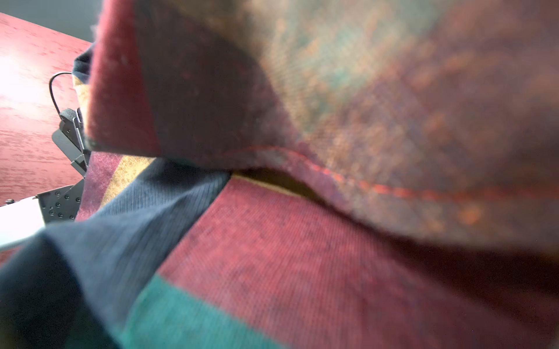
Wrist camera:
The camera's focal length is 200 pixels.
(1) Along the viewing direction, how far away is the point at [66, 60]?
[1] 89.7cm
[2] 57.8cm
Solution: [2]
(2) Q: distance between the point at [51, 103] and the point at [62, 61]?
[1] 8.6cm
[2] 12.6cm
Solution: [2]
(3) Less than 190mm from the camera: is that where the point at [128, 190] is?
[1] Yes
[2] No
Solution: [1]
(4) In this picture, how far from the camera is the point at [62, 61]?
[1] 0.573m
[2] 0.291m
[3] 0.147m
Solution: [1]
